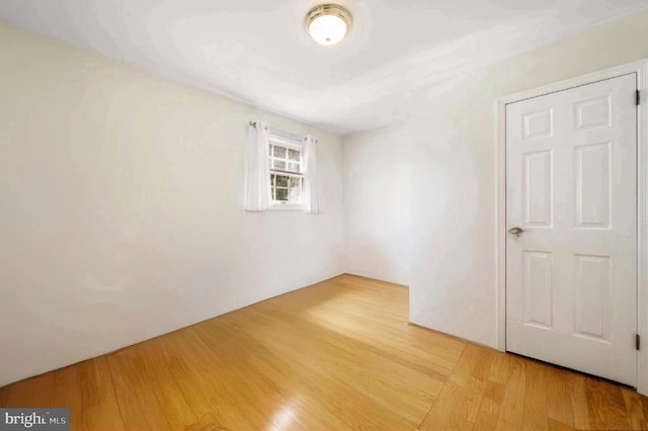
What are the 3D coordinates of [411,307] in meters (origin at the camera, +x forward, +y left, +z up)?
(2.45, -0.92, -0.96)

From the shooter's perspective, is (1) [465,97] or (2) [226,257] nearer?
(1) [465,97]

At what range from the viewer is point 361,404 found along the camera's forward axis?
4.72ft

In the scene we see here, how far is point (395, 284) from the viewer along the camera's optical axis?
372 centimetres

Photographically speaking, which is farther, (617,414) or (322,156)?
(322,156)

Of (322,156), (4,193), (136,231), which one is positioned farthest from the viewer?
(322,156)

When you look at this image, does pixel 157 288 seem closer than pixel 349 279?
Yes

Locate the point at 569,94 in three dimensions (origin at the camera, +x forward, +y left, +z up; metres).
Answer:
(1.67, -1.75, 0.86)

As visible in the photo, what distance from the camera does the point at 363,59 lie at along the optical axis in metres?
2.09

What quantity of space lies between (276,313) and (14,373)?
196cm

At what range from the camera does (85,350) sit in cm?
189

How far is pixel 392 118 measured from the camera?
349 centimetres

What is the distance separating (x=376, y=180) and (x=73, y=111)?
3.58 meters

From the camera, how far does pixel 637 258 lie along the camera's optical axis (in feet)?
4.88

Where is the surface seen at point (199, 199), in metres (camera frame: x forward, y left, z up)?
(2.54, 1.35, 0.17)

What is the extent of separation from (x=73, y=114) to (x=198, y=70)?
1050 millimetres

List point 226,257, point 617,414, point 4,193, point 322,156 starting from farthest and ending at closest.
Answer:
1. point 322,156
2. point 226,257
3. point 4,193
4. point 617,414

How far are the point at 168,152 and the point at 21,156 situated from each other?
0.92 metres

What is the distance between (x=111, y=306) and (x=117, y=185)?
3.41 ft

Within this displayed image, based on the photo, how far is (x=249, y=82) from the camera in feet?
8.01

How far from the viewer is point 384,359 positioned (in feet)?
6.11

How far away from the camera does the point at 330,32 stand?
1639 millimetres

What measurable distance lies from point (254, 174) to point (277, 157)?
563mm
